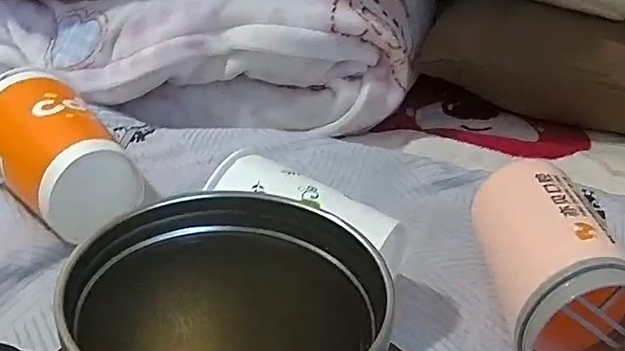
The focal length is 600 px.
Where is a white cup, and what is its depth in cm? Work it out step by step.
Pixel: (245, 171)
Opposite edges: (219, 166), (405, 246)
Size in pixels = √((405 - 219)² + (246 - 166)²) = 202 px
Actual size ≈ 8.8 cm
Depth = focal length × actual size / size in pixels = 600 × 8.8 / 202 = 26.1 cm
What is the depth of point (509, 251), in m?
0.230
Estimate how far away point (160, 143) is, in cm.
43.2
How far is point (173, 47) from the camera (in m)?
0.442
